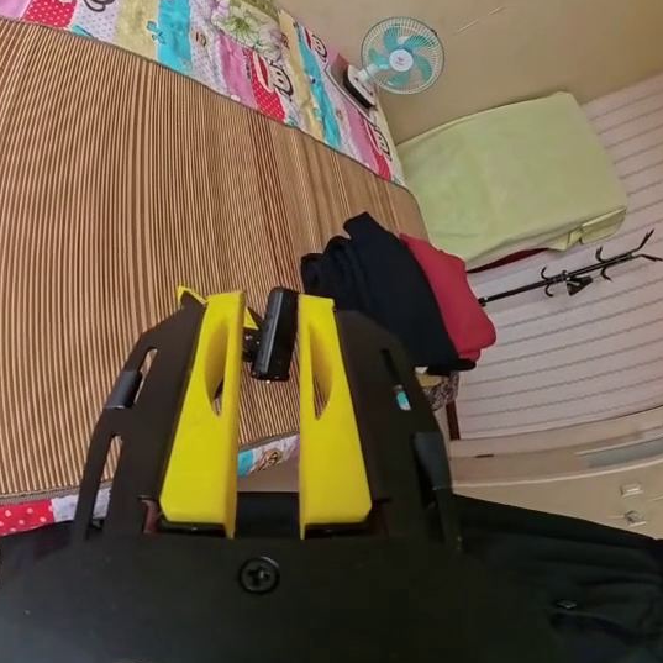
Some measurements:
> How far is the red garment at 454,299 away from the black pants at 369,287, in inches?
Around 12.1 inches
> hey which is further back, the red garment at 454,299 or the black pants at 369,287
The red garment
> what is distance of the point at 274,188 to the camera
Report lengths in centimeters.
Around 81.7 centimeters
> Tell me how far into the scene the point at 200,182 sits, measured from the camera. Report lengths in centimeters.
Around 62.9 centimeters
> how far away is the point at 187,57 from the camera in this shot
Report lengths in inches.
Around 25.8 inches
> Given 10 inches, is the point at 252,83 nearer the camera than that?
No
